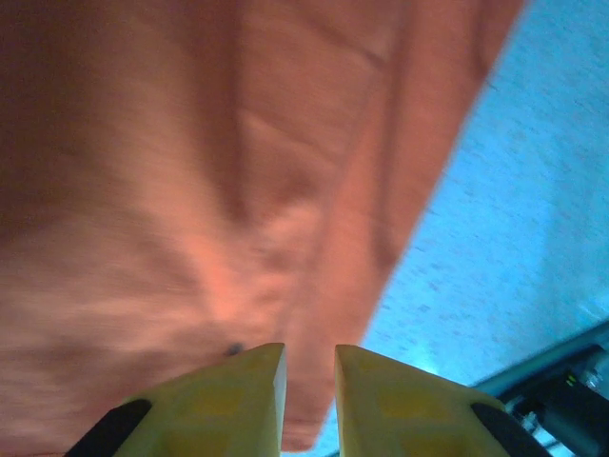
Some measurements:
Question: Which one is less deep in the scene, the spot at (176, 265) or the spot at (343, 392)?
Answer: the spot at (343, 392)

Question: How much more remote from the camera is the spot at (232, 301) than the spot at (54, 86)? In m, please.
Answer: 0.053 meters

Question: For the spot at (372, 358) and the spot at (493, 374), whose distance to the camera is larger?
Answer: the spot at (493, 374)

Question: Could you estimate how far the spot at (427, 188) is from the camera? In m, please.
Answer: 0.180 meters

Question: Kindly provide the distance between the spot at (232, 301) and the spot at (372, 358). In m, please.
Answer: 0.081 meters

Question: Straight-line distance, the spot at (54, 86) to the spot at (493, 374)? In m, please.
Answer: 0.352 meters

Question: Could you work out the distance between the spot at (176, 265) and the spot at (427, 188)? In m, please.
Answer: 0.121 meters

